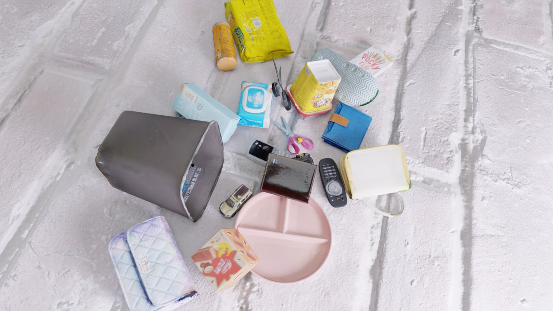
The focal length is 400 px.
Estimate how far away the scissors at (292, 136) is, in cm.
105.0
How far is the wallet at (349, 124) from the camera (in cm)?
107.4
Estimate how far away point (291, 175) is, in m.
0.94
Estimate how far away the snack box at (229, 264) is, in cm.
84.2
